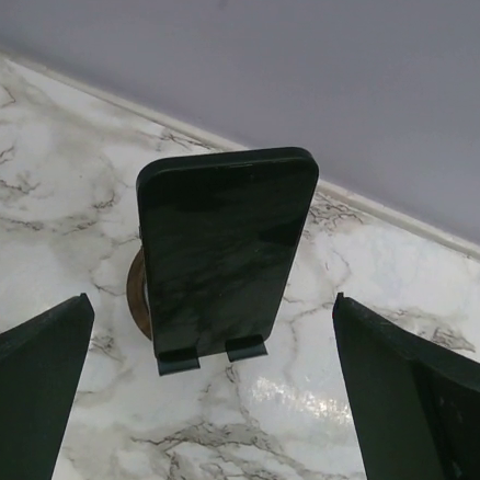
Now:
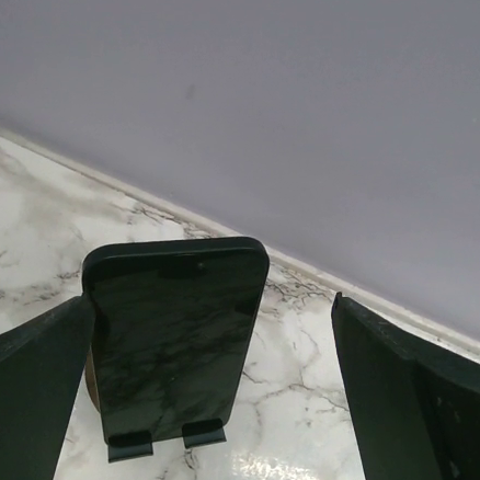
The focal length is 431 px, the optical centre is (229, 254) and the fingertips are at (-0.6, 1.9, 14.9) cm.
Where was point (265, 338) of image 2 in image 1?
[298, 259]
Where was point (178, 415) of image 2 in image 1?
[214, 337]
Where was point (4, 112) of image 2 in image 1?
[23, 38]
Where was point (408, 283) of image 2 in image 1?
[440, 200]
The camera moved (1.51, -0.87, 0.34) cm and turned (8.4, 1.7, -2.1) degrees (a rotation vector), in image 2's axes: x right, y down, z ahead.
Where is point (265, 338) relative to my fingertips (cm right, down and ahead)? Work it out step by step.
Match in image 1: (298, 259)
Lens distortion: small
With the camera's turn undone = (298, 259) rotated by (-8.4, -1.7, 2.1) degrees = (284, 325)
Disparity in x = 284 - 265 = 19 px
Pixels from centre = 284 - 229 = 55 px
Depth = (focal length * move right - pixels from centre * move ahead) / disparity = (431 * 1.51 - 55 * 0.34) / 19 = (650.81 - 18.7) / 19 = 632.11 / 19 = 33.3 cm
Right of the camera = (x - centre x) * depth / focal length = (265 - 229) * 33.3 / 431 = 2.8 cm
Down from the camera = (y - centre y) * depth / focal length = (338 - 254) * 33.3 / 431 = 6.5 cm
Offset = (right, down, depth) - fingertips = (2.8, 6.5, 33.3) - (-0.6, 1.9, 14.9) = (3.4, 4.6, 18.4) cm
If I closed now, would that point be between the fingertips? no
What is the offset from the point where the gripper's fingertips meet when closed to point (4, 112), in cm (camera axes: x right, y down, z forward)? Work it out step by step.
Match in image 1: (23, 38)
Lens distortion: small
With the camera's turn undone = (23, 38) rotated by (-8.4, -1.7, 2.1) degrees = (27, 103)
Disparity in x = 27 - 4 = 23 px
Pixels from centre = 27 - 229 = -202 px
Depth = (focal length * move right - pixels from centre * move ahead) / disparity = (431 * 1.51 - (-202) * 0.34) / 23 = (650.81 - (-68.68)) / 23 = 719.49 / 23 = 31.3 cm
Right of the camera: about -16.6 cm
Down from the camera: about -10.4 cm
Offset = (right, down, depth) - fingertips = (-16.6, -10.4, 31.3) - (-0.6, 1.9, 14.9) = (-16.0, -12.3, 16.4) cm
If I closed now, would that point be between the fingertips? no
